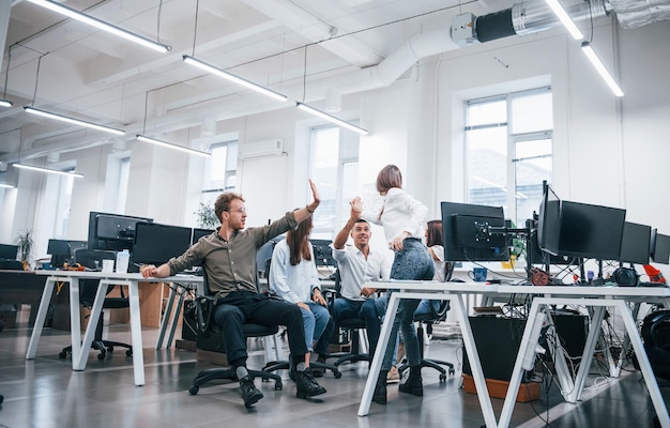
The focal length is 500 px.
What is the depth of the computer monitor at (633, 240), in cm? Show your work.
Edges: (639, 223), (633, 263)
Actual size ≈ 33.6 cm
Size in pixels = √((639 - 633)² + (263 - 223)²) = 40 px
Depth = focal length × actual size / size in pixels = 500 × 33.6 / 40 = 420.0 cm
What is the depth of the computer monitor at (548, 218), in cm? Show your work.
Edges: (548, 183), (546, 252)
Actual size ≈ 34.8 cm
Size in pixels = √((548 - 546)² + (252 - 183)²) = 69 px
Depth = focal length × actual size / size in pixels = 500 × 34.8 / 69 = 252.2 cm
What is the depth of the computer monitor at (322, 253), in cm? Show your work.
Edges: (320, 239), (326, 266)
Actual size ≈ 27.1 cm
Size in pixels = √((326 - 320)² + (266 - 239)²) = 28 px
Depth = focal length × actual size / size in pixels = 500 × 27.1 / 28 = 483.9 cm
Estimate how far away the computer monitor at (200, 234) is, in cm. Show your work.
Edges: (192, 244), (215, 229)
Actual size ≈ 21.3 cm
Size in pixels = √((215 - 192)² + (244 - 229)²) = 27 px
Depth = focal length × actual size / size in pixels = 500 × 21.3 / 27 = 394.4 cm
